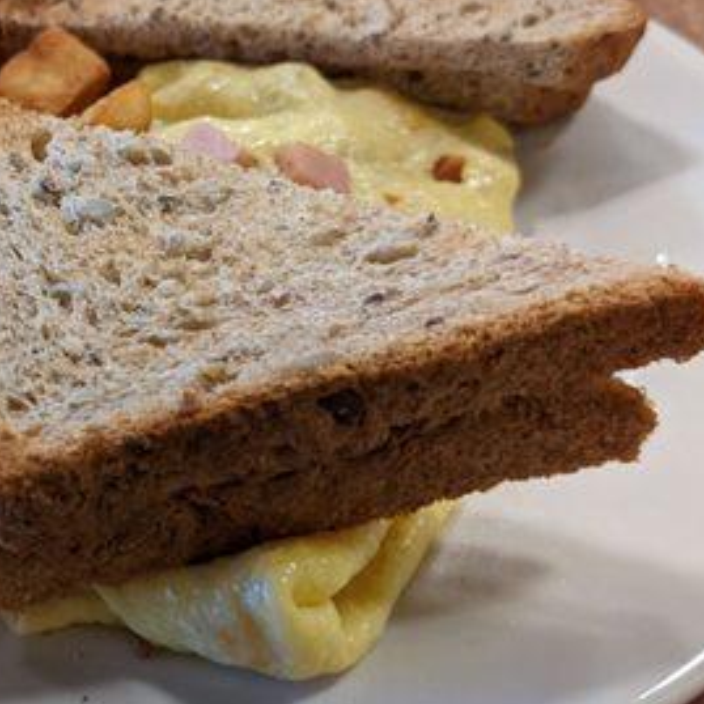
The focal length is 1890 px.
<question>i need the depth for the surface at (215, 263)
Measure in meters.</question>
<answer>0.327</answer>
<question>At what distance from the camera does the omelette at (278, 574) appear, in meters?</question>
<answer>0.286</answer>
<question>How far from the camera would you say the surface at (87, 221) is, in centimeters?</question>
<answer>34.1</answer>
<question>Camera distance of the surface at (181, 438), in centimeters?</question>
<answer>28.7</answer>
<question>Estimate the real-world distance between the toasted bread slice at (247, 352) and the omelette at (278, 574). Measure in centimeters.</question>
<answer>3.5</answer>
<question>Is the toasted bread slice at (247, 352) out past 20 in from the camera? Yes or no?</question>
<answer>no</answer>
